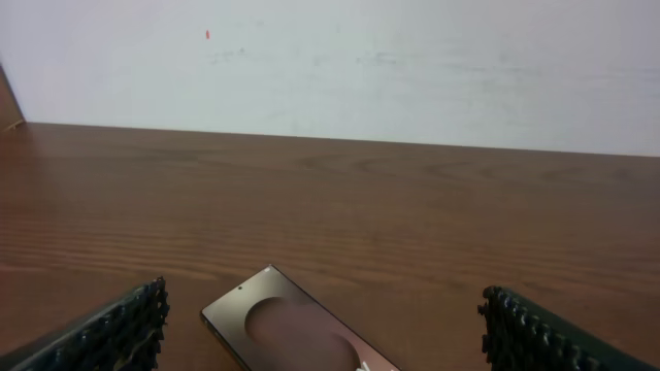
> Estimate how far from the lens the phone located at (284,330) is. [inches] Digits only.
10.4
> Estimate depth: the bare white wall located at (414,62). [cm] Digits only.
55.6
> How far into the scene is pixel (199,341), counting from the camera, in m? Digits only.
0.260
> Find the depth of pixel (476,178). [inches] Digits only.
20.6
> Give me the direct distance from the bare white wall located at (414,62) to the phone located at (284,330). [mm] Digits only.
466
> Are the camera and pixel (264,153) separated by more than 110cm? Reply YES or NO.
NO
